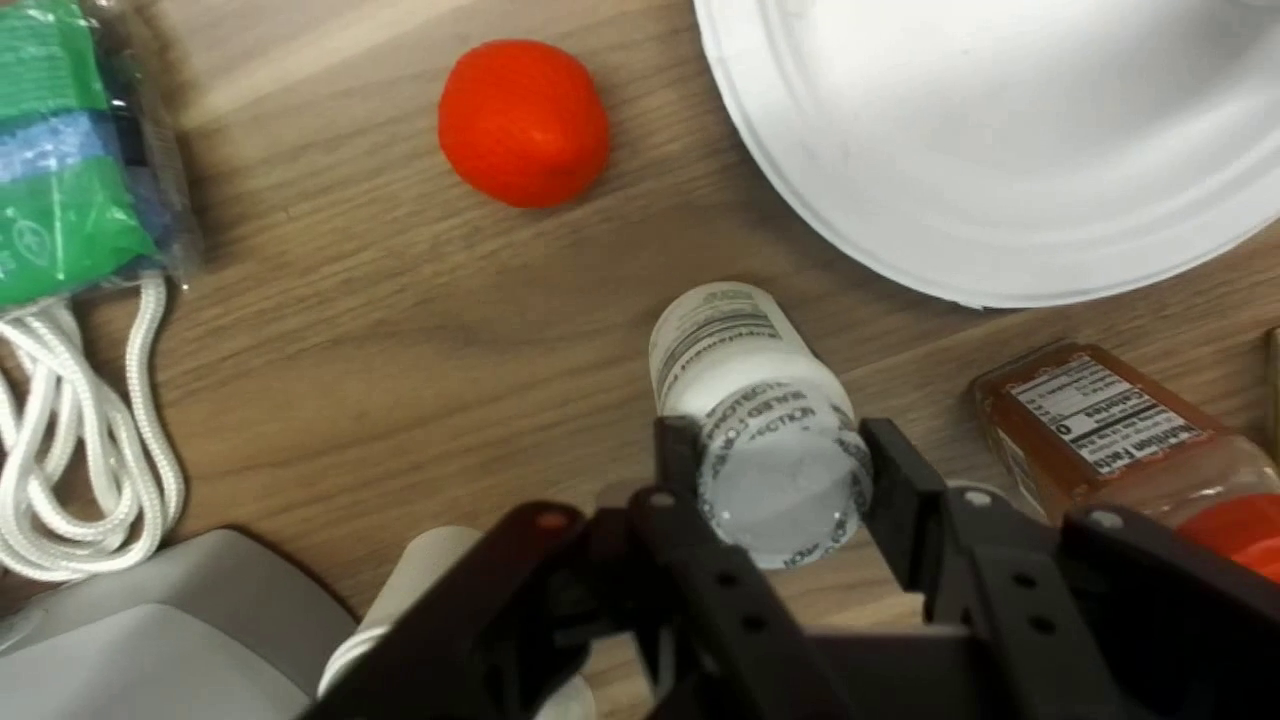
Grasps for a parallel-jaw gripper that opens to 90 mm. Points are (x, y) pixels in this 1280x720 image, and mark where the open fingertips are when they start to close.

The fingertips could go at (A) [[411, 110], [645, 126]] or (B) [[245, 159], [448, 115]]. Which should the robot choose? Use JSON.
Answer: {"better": "A", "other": "finger_hits_object"}

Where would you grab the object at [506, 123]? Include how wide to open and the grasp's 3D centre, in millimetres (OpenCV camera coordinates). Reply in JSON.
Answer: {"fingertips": [[441, 17], [607, 212]], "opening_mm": 67, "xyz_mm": [-32, -68, 203]}

